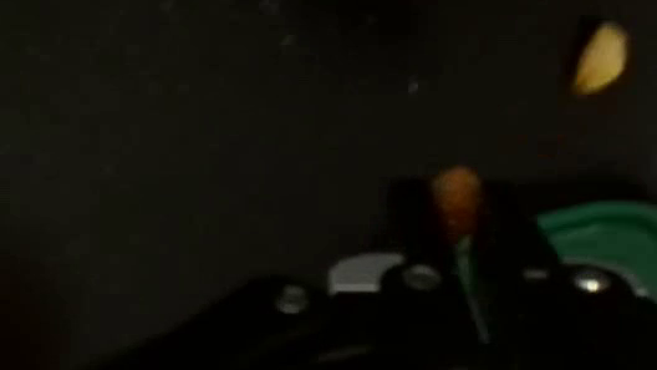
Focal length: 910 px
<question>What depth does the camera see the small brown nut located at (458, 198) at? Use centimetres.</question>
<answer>16.9 cm</answer>
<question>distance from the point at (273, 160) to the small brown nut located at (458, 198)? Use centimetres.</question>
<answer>5.5 cm</answer>
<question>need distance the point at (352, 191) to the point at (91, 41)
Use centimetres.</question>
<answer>7.1 cm</answer>
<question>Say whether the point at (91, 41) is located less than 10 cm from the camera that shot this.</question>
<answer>No</answer>
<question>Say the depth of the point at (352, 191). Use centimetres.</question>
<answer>21.8 cm</answer>
